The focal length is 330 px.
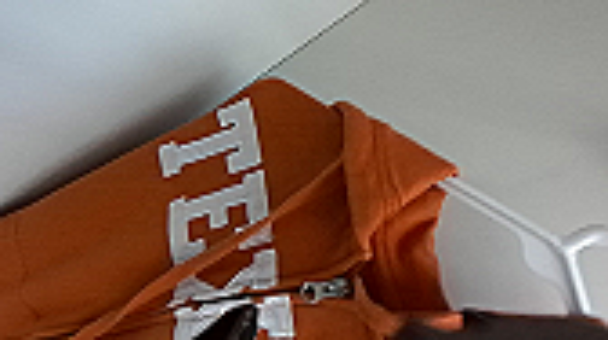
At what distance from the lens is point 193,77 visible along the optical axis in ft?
1.021

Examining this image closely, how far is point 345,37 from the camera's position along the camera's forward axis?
12.44 inches

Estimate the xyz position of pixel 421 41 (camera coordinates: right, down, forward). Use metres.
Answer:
(0.109, -0.123, 0.290)

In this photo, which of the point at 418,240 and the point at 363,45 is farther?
the point at 363,45

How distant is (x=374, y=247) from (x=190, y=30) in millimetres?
235

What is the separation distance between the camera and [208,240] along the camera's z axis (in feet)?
0.799

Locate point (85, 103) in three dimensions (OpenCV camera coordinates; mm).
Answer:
(-193, -68, 290)

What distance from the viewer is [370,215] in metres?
0.198

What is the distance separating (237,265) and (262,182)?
0.063m

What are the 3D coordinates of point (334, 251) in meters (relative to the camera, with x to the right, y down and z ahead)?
(0.023, 0.047, 0.210)

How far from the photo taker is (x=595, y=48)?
0.806 feet

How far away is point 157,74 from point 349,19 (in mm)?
190

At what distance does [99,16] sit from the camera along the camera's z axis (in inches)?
9.67

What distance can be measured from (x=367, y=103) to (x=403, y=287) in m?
0.162

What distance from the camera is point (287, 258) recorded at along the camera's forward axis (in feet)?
0.712

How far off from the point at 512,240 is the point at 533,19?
18.1 cm

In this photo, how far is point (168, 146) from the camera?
27.9 cm

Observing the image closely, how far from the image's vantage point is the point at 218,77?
0.322 m

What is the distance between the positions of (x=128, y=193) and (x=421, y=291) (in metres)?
0.244
